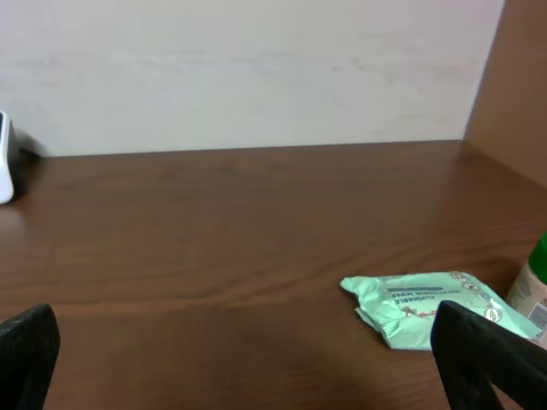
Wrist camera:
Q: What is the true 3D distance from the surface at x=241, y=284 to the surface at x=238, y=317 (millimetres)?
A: Just about 42 millimetres.
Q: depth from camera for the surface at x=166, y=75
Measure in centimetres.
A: Around 54.2 centimetres.
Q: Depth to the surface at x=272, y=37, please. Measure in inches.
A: The depth is 21.7 inches.
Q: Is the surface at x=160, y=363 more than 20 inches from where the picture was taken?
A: no
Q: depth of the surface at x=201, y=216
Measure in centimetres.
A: Approximately 44.5 centimetres.
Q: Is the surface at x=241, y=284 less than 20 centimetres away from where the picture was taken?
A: no
